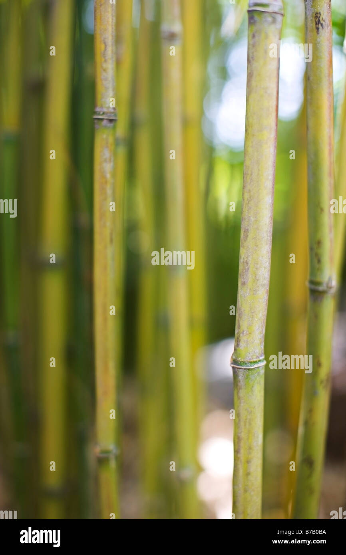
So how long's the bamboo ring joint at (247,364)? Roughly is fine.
Estimated 3 centimeters.
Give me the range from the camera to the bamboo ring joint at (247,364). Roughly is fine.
About 64 centimeters.
